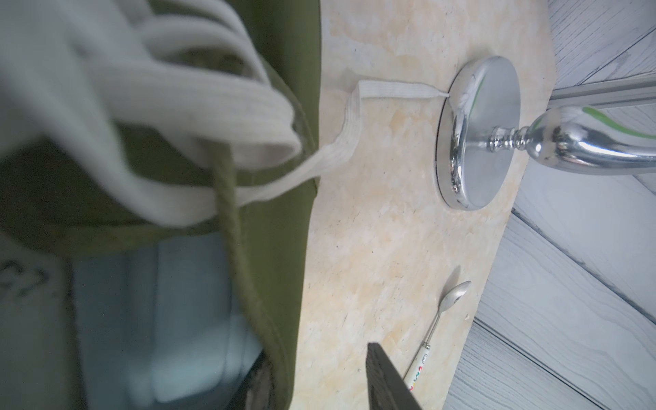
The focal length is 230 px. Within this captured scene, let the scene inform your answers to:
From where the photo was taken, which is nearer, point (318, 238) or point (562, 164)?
point (318, 238)

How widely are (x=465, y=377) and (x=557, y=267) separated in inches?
10.19

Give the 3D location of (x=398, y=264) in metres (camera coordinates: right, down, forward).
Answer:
(0.074, 0.046, 0.228)

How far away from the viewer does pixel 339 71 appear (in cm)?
14.3

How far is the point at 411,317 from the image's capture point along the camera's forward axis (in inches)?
10.44

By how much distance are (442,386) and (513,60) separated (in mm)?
461

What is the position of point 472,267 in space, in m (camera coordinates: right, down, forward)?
(0.223, 0.074, 0.348)

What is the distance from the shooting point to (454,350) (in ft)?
1.249

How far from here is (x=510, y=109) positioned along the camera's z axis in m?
0.255

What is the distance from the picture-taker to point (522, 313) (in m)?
0.436

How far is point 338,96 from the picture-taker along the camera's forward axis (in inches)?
5.77

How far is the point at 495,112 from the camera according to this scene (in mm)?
240

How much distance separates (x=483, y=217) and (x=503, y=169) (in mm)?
84

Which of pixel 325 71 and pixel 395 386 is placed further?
pixel 325 71

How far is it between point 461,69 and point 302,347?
0.905ft

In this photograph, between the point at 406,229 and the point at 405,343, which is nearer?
the point at 406,229

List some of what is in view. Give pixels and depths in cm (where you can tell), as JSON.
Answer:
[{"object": "spoon", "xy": [439, 316], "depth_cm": 31.4}, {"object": "grey-blue insole", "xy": [148, 301]}]

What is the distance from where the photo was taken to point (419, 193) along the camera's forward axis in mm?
225
